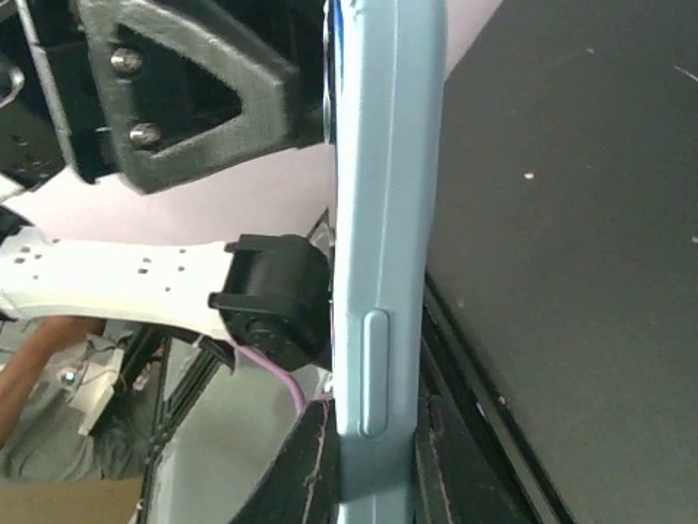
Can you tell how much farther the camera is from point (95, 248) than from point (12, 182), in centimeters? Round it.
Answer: 13cm
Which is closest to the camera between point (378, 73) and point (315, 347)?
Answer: point (378, 73)
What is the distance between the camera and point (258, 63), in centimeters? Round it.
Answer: 12cm
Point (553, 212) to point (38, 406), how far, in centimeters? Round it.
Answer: 131cm
